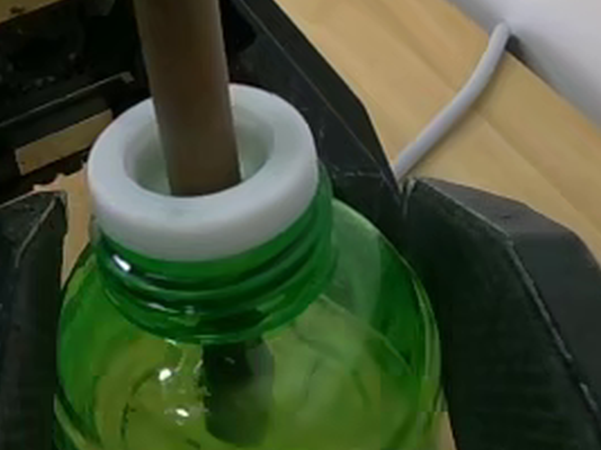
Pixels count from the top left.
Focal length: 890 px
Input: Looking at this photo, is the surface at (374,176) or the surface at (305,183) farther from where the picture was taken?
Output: The surface at (374,176)
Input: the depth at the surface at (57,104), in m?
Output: About 0.135 metres
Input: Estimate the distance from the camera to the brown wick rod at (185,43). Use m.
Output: About 0.070 metres
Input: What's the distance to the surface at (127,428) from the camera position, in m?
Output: About 0.087 metres
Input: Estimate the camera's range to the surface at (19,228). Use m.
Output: About 0.080 metres
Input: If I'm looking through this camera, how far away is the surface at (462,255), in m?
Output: About 0.089 metres
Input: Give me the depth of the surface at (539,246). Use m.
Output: About 0.080 metres
